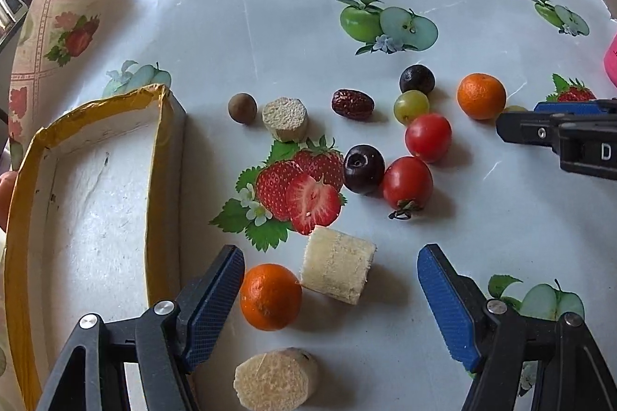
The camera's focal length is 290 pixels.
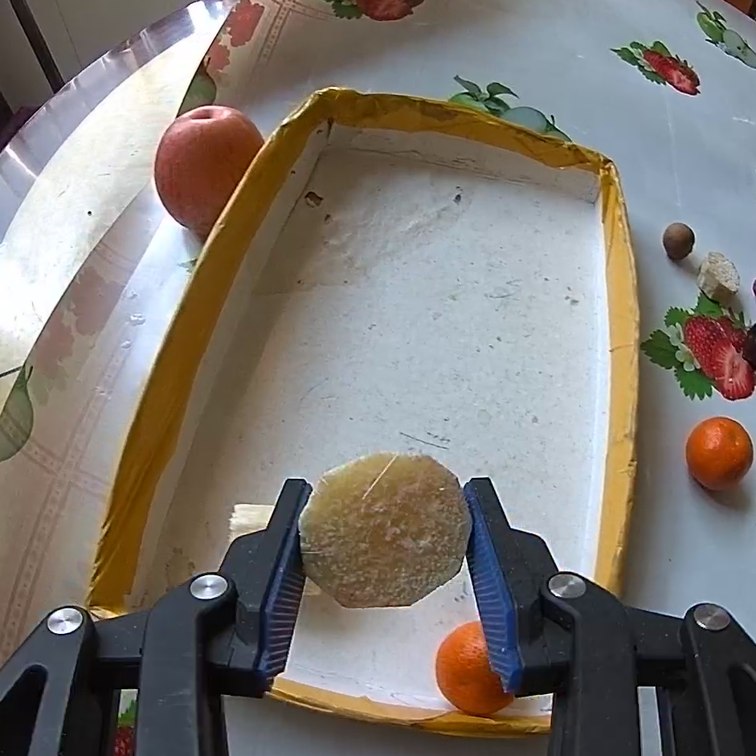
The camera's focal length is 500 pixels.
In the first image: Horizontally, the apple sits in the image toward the right.
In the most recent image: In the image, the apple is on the left.
